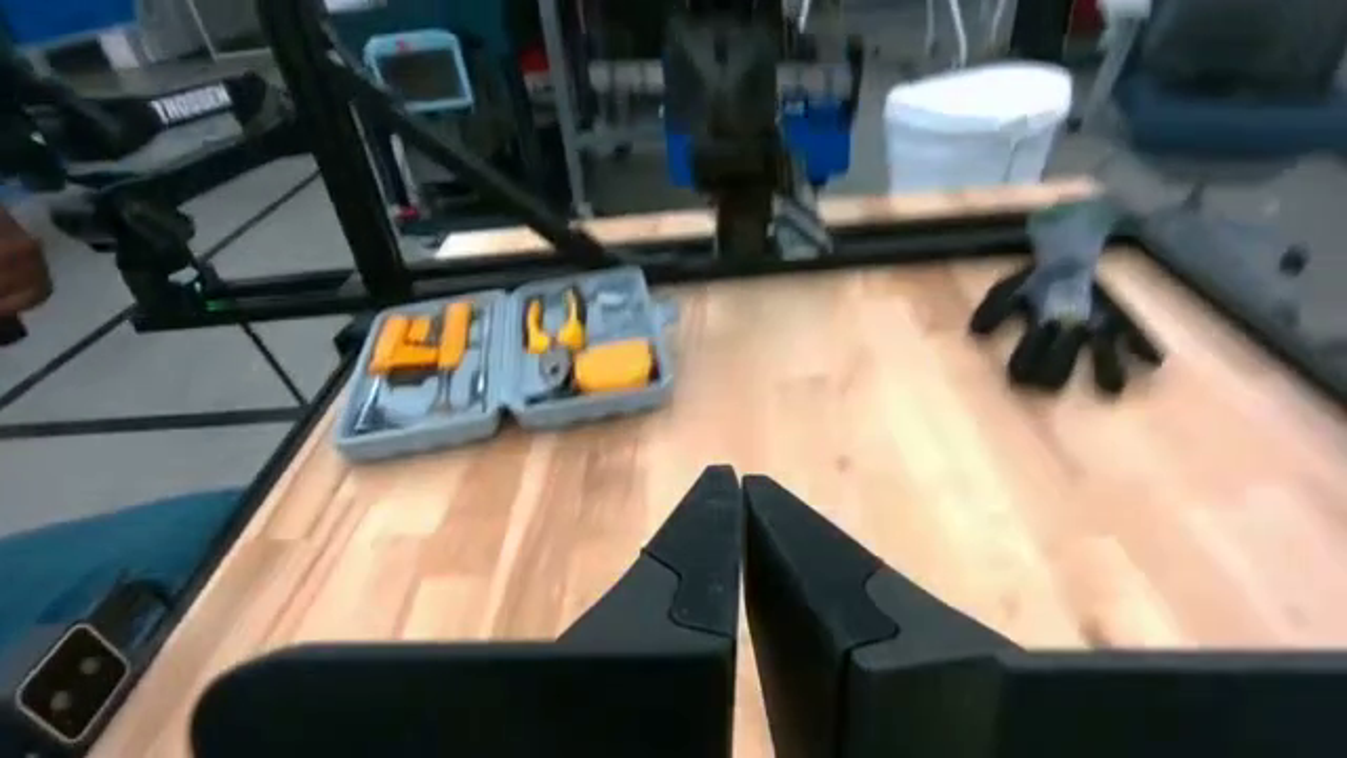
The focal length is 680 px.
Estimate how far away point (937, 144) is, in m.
1.529
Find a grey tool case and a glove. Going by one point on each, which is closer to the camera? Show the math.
Grey tool case: at (394, 422), depth ≈ 49.5 cm
Glove: at (1049, 293), depth ≈ 55.2 cm
Depths: 49.5 < 55.2
Closer to the camera: grey tool case
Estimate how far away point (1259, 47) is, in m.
1.741
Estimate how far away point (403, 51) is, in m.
2.082
